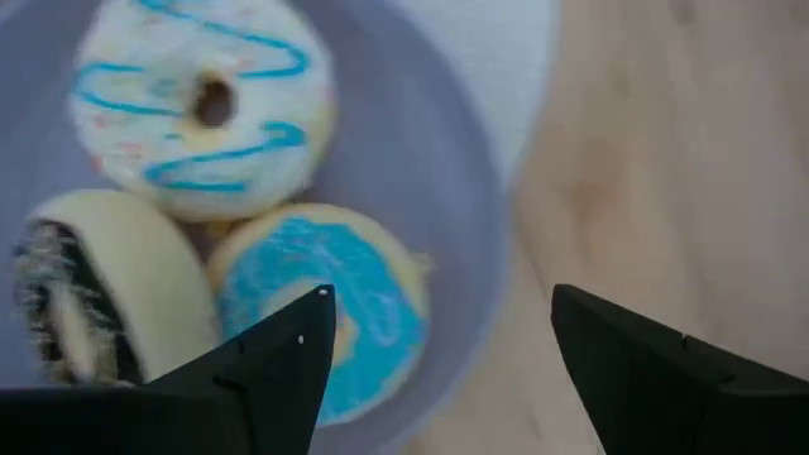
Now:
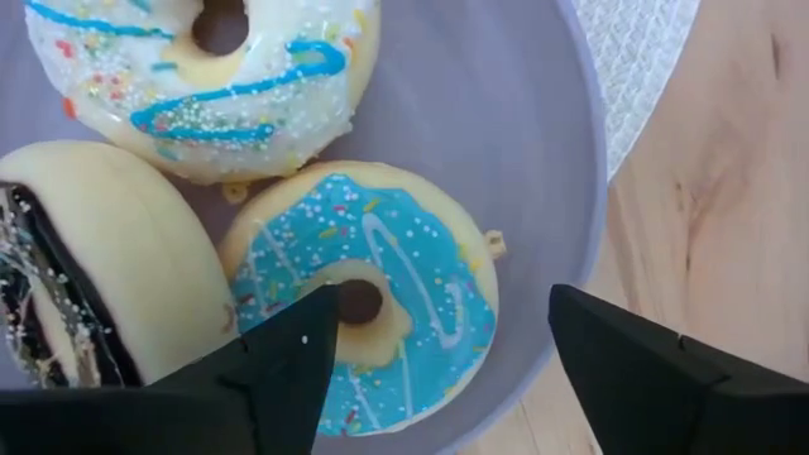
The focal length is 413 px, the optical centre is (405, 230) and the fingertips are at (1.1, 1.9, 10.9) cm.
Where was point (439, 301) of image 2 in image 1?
[375, 310]
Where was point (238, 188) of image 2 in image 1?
[221, 226]
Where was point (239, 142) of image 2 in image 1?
[223, 192]
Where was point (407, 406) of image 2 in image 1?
[355, 396]
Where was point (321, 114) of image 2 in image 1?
[286, 173]
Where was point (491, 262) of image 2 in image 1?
[419, 278]
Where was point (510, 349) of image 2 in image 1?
[443, 347]
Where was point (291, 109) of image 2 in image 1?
[264, 169]
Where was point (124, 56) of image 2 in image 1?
[141, 128]
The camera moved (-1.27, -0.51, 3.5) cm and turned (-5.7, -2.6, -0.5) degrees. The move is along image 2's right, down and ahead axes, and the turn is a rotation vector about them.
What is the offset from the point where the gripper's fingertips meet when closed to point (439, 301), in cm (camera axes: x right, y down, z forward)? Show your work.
In image 1: (375, 310)
Lens distortion: small
Corrected for the turn = (375, 310) rotated by (5.7, 2.6, 0.5) degrees = (394, 268)
Shift in x = 394 - 439 = -45 px
Pixels from centre = 394 - 405 = -11 px
Depth = (focal length × move right - pixels from centre × move ahead) / shift = (413 × (-1.27) - (-11) × 3.5) / (-45) = (-524.51 - (-38.5)) / (-45) = -486.01 / (-45) = 10.8 cm
Right of the camera = (x - centre x) × depth / focal length = (439 - 405) × 10.8 / 413 = 0.9 cm
Down from the camera = (y - centre y) × depth / focal length = (301 - 230) × 10.8 / 413 = 1.9 cm
From the fingertips = (right, down, depth) - fingertips = (0.9, 1.9, 10.8) - (1.1, 1.9, 10.9) = (-0.2, 0.0, -0.1) cm
If I closed now, would that point be between the fingertips? yes
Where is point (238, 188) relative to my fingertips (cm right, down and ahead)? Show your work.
In image 1: (221, 226)
Lens distortion: small
Corrected for the turn = (221, 226) rotated by (5.7, 2.6, 0.5) degrees = (242, 184)
Shift in x = 242 - 238 = 4 px, too small to triangulate
Depth ≈ 11.2 cm
Right of the camera = (x - centre x) × depth / focal length = (238 - 405) × 11.2 / 413 = -4.5 cm
Down from the camera = (y - centre y) × depth / focal length = (188 - 230) × 11.2 / 413 = -1.1 cm
From the fingertips = (right, down, depth) - fingertips = (-4.5, -1.1, 11.2) - (1.1, 1.9, 10.9) = (-5.6, -3.0, 0.3) cm
If I closed now, would that point be between the fingertips? no
